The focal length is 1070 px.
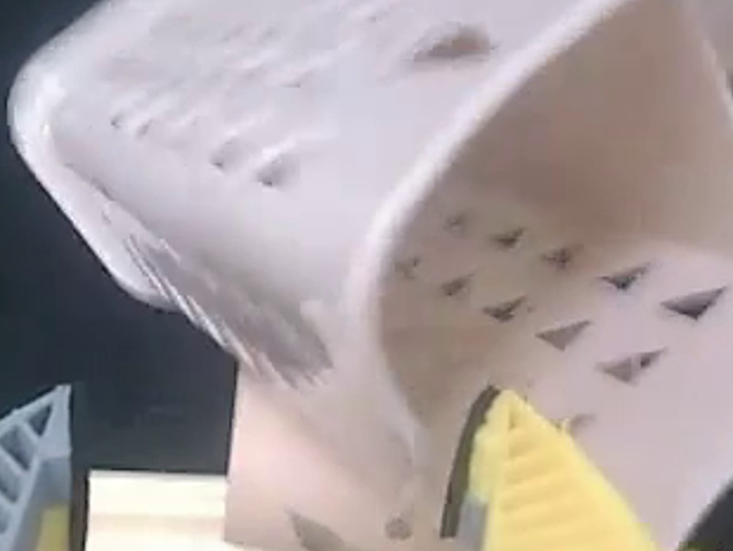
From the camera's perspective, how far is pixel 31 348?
270mm

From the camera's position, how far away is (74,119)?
253 mm

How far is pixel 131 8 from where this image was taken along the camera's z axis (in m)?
0.274

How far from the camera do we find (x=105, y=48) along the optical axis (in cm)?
26.6

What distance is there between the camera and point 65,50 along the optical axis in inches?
10.72

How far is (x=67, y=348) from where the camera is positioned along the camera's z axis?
0.273 metres

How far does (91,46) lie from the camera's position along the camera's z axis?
27.0cm
